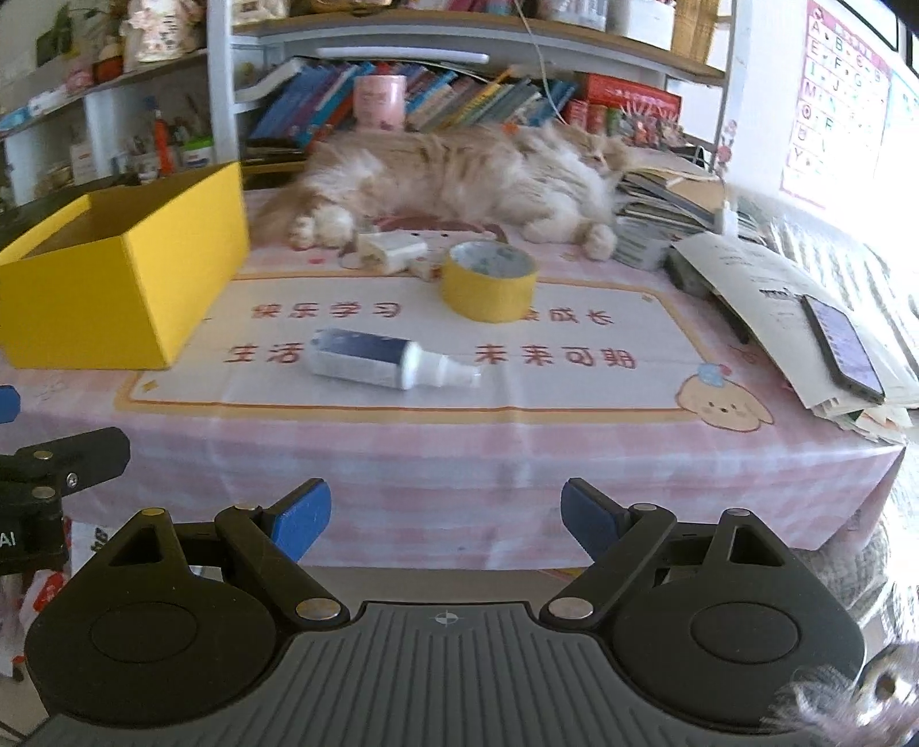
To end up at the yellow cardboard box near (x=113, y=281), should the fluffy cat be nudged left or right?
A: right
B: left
B
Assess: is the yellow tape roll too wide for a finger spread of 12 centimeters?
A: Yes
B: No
B
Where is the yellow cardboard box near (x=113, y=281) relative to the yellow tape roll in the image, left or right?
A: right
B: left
B
